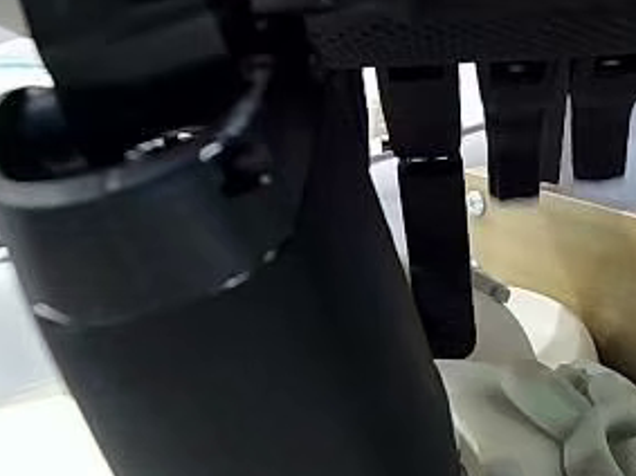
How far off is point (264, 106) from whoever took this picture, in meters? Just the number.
0.056
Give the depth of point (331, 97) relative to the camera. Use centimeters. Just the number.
6.2
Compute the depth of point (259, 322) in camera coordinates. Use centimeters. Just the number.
5.6
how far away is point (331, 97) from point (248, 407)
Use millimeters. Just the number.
28
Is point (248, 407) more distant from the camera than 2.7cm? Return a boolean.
True
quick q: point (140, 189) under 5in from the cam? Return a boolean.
True
